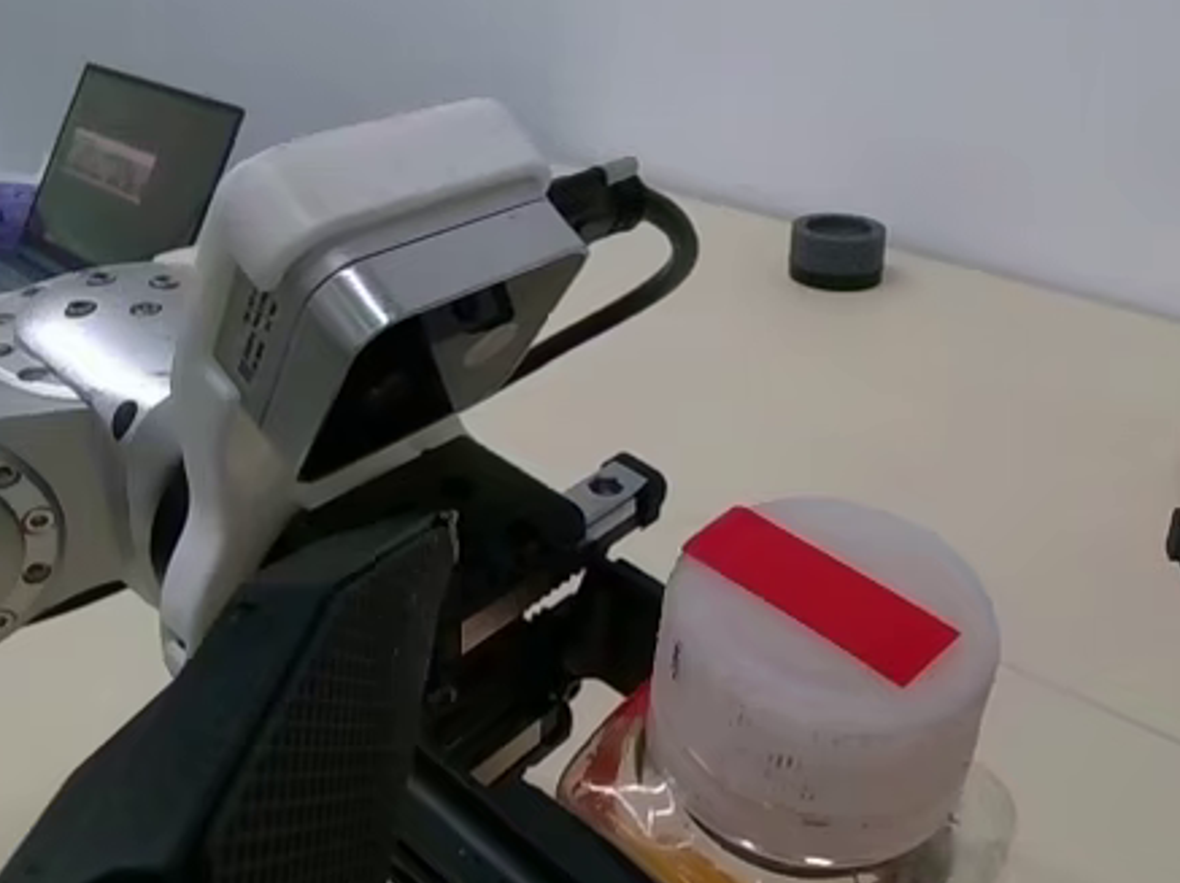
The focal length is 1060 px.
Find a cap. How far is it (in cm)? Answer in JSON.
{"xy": [824, 652], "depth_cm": 11.9}
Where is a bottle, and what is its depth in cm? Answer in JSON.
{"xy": [789, 781], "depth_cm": 11.8}
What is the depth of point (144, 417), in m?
0.196
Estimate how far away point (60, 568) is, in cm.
21.0
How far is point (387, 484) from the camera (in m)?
0.184
